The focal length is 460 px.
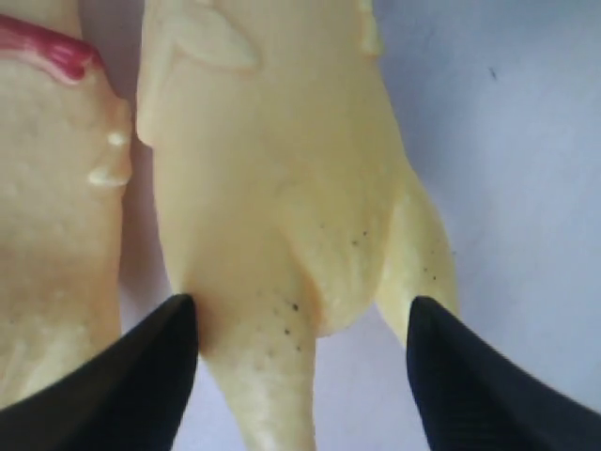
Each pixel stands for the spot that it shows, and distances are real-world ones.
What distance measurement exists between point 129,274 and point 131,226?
2.1 centimetres

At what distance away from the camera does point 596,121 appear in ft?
0.64

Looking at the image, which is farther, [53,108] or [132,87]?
[132,87]

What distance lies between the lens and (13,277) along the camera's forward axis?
134mm

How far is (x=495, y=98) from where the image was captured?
19.0 cm

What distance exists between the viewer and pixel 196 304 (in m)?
0.12

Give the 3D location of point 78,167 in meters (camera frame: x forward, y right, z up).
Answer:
(0.146, -0.069, 0.012)

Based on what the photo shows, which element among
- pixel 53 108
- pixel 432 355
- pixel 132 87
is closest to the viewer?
pixel 432 355

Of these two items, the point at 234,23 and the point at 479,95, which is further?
the point at 479,95

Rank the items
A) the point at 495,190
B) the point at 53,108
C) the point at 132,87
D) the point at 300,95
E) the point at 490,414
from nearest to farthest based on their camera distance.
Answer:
the point at 490,414 → the point at 300,95 → the point at 53,108 → the point at 132,87 → the point at 495,190

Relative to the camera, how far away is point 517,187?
19.8 cm

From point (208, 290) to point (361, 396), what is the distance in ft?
0.42

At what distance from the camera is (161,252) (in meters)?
0.19

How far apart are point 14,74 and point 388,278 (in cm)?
12.2

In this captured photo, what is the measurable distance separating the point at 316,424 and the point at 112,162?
14.7 cm

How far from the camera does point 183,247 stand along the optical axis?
11.8 centimetres

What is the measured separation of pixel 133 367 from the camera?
0.08 meters

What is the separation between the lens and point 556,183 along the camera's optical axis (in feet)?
0.65

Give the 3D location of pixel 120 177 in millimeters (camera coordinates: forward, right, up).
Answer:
(157, -60, 9)

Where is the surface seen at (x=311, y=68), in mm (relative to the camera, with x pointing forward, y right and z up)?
(122, 3, 36)

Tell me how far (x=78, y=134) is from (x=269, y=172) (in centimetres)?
6.9

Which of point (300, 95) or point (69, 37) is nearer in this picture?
point (300, 95)
